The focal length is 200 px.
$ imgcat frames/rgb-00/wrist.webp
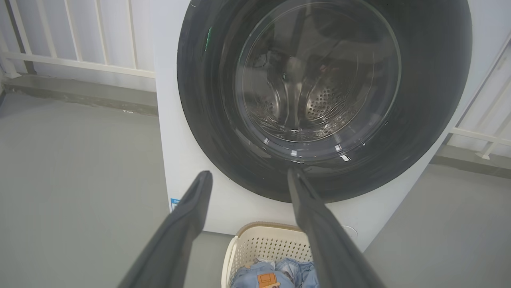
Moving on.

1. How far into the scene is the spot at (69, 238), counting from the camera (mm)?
484 mm.
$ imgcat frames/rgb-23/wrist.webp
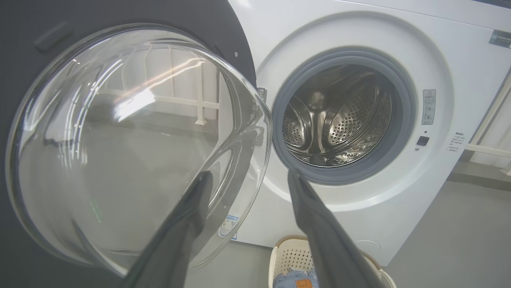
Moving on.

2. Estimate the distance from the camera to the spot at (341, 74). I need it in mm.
411 mm.
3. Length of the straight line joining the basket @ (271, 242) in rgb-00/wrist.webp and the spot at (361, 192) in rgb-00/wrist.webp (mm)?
242 mm.
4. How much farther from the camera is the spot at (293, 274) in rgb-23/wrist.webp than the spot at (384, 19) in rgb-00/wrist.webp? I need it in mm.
210 mm.
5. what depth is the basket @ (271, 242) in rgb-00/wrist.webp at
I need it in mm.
482 mm.
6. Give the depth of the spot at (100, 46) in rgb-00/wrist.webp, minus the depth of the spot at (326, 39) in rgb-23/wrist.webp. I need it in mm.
670 mm.
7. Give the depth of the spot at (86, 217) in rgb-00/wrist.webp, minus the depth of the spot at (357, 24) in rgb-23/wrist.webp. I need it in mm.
182 mm.
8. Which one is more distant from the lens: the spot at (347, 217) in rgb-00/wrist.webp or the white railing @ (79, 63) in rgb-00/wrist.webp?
The white railing @ (79, 63) in rgb-00/wrist.webp.
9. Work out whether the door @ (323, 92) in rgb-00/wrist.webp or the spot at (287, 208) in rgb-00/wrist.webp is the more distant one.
The spot at (287, 208) in rgb-00/wrist.webp.
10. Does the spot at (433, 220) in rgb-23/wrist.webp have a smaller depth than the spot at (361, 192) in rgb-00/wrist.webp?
Nope.
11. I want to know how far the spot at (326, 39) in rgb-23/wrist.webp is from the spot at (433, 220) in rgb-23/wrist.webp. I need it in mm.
986 mm.
